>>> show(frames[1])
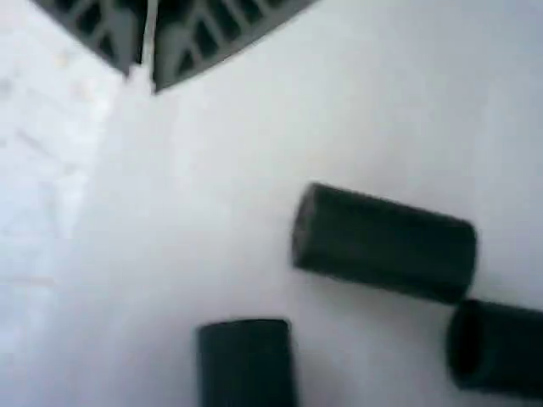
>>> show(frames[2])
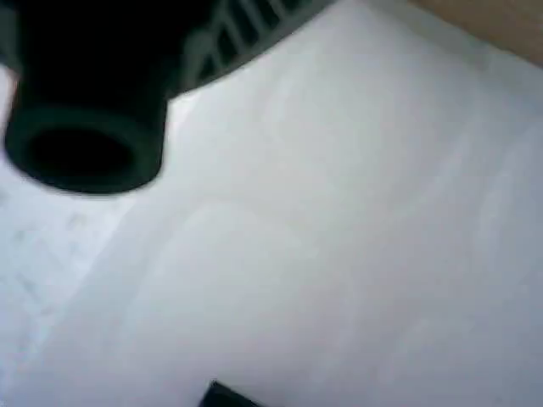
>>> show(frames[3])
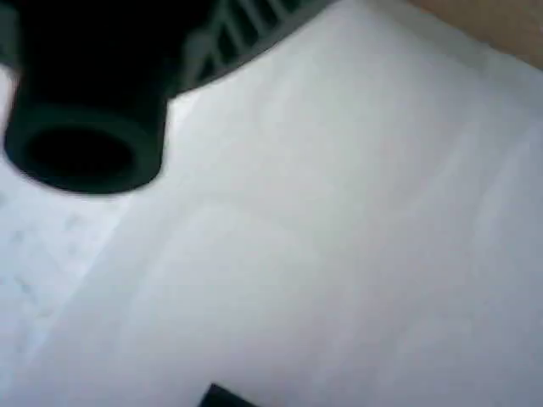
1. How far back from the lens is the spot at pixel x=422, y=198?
24.2 cm.
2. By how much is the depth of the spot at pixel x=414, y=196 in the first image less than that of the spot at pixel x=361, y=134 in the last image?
5.2 cm.
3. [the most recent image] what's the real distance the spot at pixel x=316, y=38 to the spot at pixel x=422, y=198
11.8 cm.
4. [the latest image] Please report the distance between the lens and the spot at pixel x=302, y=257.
24.2 cm.
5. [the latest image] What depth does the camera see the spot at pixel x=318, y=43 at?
22.8 cm.
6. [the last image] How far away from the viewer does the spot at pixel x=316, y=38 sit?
22.7 cm.
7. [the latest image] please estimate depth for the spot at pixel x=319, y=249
24.2 cm.
